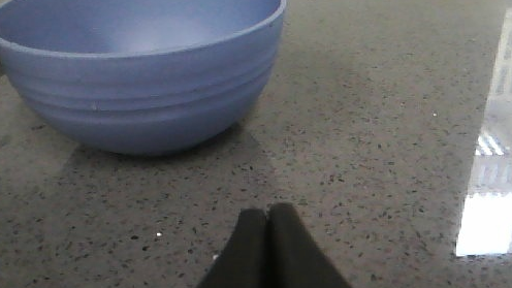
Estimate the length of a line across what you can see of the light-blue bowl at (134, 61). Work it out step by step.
Real span ≈ 12.2 cm
Edge pixels: (1, 62), (273, 62)
Span in the image = 273 - 1 = 272 px
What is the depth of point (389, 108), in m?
0.317
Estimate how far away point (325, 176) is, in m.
0.253
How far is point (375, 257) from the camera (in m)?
0.204
